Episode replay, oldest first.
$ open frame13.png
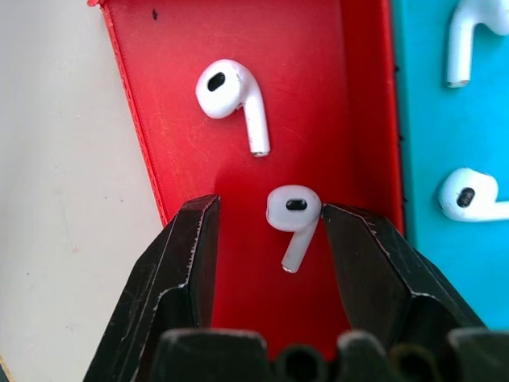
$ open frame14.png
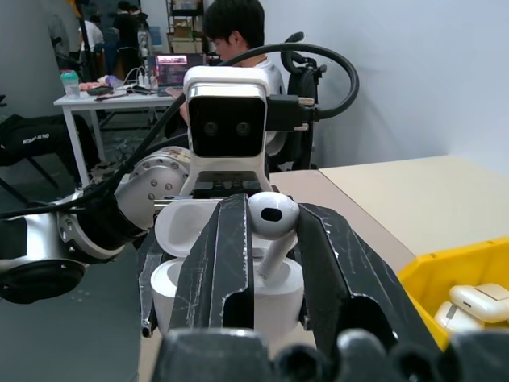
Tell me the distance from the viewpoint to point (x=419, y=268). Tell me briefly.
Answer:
About 32.8 centimeters.
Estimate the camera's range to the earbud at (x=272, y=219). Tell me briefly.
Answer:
9.7 centimeters or so.
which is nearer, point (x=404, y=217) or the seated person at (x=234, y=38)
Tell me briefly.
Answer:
Point (x=404, y=217) sits closer.
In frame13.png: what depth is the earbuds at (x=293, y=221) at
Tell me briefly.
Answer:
10.1 centimeters or so.
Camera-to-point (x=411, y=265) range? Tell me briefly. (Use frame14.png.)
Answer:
The camera is 33.2 centimeters from point (x=411, y=265).
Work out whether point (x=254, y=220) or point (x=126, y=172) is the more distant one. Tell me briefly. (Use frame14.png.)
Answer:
It's point (x=126, y=172).
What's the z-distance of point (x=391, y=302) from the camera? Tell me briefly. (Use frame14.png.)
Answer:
Approximately 6.1 centimeters.
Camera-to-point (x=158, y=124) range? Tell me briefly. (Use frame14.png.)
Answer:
About 20.6 centimeters.
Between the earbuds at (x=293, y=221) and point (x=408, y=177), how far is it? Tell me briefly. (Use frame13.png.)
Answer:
Close to 3.5 centimeters.
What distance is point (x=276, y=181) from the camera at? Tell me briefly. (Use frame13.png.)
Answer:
Roughly 10.4 centimeters from the viewpoint.
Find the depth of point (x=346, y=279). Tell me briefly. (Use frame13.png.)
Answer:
8.7 centimeters or so.
